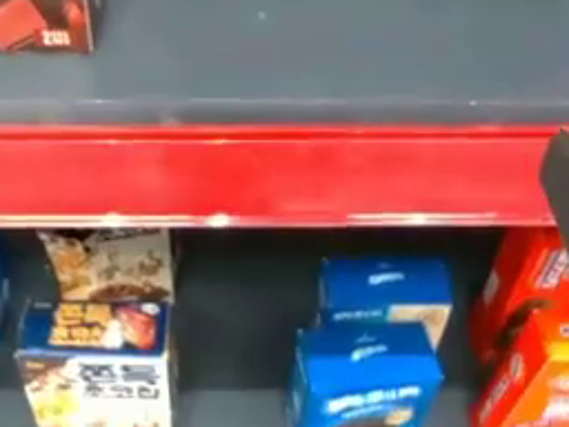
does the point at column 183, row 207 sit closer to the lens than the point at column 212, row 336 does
yes
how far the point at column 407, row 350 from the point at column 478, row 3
~28.2 centimeters
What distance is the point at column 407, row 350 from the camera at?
~54.4 centimeters
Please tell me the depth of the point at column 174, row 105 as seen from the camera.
~27.7 centimeters
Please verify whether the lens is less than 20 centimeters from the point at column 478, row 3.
no
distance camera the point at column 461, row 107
~29.0 centimeters
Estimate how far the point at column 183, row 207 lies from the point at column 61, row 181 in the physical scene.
~4.9 centimeters
